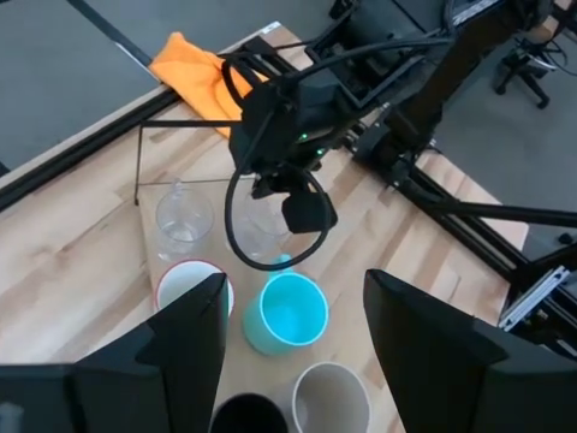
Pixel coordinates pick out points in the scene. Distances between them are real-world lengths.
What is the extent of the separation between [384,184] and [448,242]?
174mm

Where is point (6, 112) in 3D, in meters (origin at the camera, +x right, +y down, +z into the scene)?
(-1.150, -0.425, 1.495)

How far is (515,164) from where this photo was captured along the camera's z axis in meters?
2.685

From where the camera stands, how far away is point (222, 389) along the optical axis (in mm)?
469

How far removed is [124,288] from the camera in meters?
0.520

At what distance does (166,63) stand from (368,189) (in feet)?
1.522

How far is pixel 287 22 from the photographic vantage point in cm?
252.3

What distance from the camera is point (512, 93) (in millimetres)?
3166

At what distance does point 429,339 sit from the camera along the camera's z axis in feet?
0.243

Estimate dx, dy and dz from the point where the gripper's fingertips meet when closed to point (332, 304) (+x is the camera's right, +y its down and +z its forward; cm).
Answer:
(6.8, 12.3, 52.5)

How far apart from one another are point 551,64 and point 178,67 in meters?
3.692

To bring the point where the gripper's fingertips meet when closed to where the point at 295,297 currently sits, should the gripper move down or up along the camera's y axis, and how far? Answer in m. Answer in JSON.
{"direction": "down", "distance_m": 0.085}

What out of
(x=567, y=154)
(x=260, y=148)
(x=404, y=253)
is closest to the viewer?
(x=260, y=148)

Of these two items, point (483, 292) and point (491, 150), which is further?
point (491, 150)

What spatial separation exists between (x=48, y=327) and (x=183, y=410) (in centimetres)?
50.0

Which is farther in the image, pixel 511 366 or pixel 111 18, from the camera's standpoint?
pixel 111 18

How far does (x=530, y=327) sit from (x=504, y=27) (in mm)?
653

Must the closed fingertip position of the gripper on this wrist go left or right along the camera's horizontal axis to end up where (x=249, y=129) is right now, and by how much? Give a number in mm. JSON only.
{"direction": "left", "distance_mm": 39}

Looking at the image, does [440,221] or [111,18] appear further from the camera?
[111,18]

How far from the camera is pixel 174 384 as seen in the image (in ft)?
0.194

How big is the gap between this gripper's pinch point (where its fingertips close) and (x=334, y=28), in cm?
31.6

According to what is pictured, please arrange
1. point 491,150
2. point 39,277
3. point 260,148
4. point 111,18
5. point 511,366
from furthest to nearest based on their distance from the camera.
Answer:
point 491,150, point 111,18, point 39,277, point 260,148, point 511,366

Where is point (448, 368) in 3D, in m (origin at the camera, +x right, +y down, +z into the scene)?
(0.027, 0.026, 0.069)

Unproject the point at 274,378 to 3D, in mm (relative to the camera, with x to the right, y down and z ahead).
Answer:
(-19, 209, 500)

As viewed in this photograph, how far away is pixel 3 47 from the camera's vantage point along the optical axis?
1.635 metres

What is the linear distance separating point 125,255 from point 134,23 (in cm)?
191.4

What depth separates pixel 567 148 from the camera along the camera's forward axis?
305.5 centimetres
